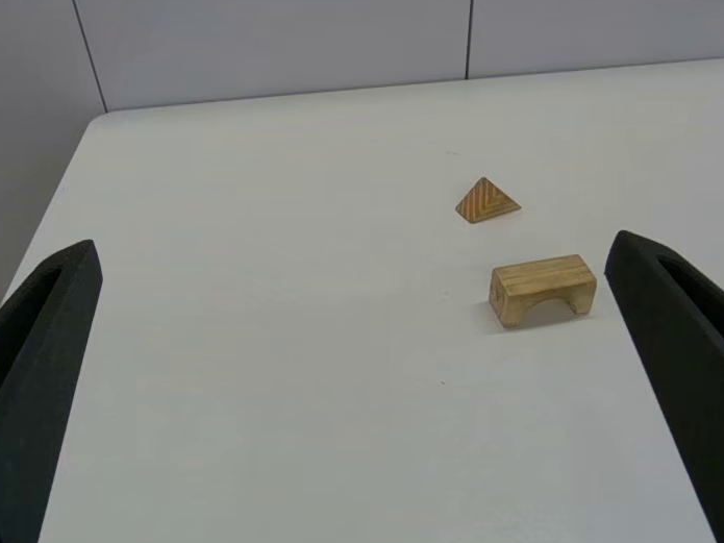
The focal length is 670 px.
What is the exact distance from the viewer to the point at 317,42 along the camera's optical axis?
0.71 meters

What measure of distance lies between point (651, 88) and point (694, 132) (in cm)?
9.3

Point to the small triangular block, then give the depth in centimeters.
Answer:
(487,202), 55.1 centimeters

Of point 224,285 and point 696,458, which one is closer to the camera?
point 696,458

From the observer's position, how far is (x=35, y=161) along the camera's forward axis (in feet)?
2.51

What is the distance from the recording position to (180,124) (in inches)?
27.32

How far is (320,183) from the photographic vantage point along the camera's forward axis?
1.950 feet

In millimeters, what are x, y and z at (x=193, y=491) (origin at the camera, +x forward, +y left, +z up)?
(361, 93, -121)

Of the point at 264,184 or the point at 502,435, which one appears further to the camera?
the point at 264,184

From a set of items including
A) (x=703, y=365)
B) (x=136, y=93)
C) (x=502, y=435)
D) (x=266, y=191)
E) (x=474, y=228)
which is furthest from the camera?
(x=136, y=93)

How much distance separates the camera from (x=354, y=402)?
0.41 m

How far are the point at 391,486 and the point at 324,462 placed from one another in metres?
0.04

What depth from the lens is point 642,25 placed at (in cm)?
73.0

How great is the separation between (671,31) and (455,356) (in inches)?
19.93

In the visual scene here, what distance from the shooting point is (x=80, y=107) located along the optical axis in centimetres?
72.9

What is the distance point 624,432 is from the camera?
387 mm

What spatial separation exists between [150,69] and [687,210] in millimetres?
535

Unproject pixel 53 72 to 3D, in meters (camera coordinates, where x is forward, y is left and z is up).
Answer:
(0.701, 0.331, 0.214)
